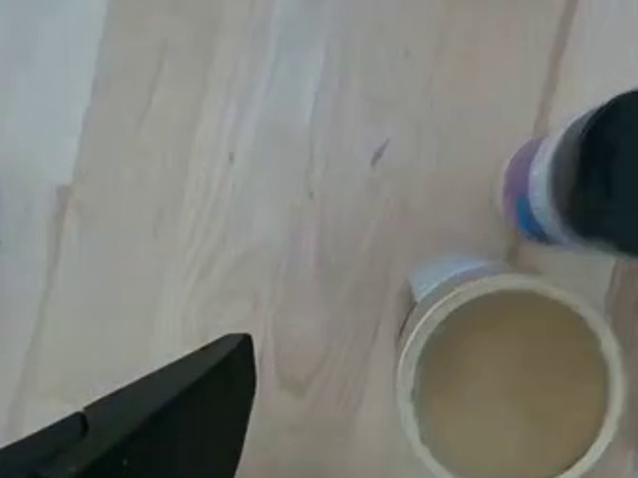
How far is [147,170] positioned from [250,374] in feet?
0.589

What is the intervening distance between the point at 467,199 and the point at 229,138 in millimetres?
103

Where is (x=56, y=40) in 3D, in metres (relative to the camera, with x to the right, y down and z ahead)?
(-0.108, -0.082, 0.272)

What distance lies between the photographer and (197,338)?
10.61 inches

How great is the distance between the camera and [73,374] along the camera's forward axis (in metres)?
0.276

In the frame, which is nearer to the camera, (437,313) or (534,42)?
(437,313)

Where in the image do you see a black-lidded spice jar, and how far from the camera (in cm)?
(637,176), 14.1 cm

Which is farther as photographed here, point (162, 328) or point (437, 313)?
point (162, 328)

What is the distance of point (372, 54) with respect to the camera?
0.843 feet

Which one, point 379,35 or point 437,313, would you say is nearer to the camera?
point 437,313

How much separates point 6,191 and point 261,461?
0.157 meters

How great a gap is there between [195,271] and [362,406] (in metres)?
0.091

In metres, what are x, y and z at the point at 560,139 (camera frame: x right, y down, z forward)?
(0.069, -0.029, 0.170)

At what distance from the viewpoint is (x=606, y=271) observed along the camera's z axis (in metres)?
0.248

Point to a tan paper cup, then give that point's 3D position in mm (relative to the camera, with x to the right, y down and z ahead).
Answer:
[511,383], at (47, 36, 147)

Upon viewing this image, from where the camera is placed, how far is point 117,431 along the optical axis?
0.073 metres

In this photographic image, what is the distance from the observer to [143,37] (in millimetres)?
268

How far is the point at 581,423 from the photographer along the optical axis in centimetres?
14.5

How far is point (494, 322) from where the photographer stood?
146mm
